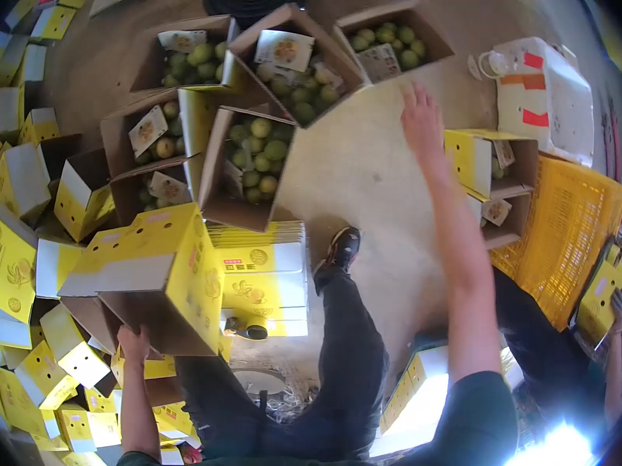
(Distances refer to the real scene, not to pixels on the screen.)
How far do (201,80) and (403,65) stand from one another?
570 mm

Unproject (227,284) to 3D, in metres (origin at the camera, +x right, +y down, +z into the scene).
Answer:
(-0.287, 0.180, 0.774)

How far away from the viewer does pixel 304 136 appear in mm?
701

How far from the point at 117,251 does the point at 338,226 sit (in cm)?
71.0

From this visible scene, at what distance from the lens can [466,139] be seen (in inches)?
23.97

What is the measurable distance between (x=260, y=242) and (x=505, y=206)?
2.901ft

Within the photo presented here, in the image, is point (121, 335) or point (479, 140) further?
point (479, 140)

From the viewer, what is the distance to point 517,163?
0.64 metres

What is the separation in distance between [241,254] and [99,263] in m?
0.43

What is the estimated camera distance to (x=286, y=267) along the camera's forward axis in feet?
2.44

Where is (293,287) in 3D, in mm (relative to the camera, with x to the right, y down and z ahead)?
(-58, 182, 777)

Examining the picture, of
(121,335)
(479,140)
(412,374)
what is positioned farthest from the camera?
(412,374)

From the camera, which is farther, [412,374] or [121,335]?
[412,374]

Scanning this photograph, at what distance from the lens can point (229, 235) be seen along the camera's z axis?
72.7cm

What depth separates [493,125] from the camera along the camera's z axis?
73.0cm

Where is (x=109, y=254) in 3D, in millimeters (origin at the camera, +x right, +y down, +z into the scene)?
(-478, 55, 414)

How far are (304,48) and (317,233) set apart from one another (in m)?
0.61

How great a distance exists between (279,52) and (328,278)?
0.67 meters

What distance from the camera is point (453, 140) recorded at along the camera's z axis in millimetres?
674

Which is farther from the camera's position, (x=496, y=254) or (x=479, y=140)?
(x=496, y=254)

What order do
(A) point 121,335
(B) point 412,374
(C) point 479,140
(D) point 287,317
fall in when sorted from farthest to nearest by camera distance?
(B) point 412,374
(D) point 287,317
(C) point 479,140
(A) point 121,335

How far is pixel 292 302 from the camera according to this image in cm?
81.8

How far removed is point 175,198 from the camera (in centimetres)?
61.3
